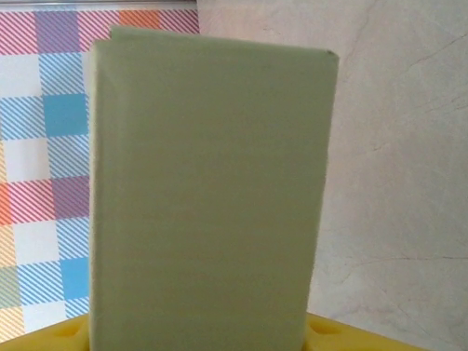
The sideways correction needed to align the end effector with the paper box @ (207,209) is 0.2 cm right.
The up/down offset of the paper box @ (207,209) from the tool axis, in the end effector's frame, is 4.0 cm up.
